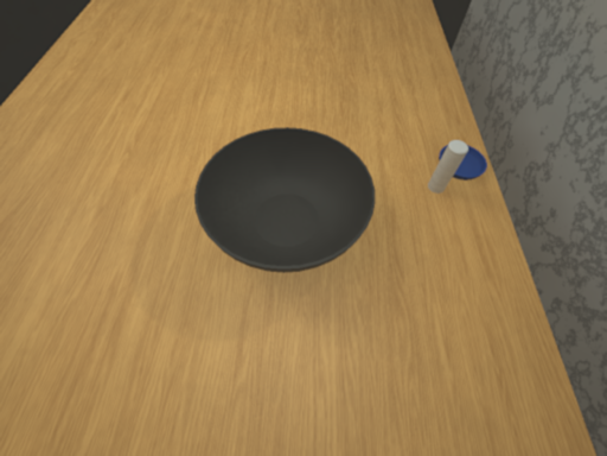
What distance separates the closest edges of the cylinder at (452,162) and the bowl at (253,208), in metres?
0.101 m.
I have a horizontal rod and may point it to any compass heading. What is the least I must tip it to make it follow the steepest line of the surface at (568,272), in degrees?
90°.
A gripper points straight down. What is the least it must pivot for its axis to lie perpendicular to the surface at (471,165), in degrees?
0°.
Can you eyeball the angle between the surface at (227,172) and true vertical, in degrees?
29°.
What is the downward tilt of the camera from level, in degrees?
57°.
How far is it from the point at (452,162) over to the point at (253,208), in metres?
0.248 m.
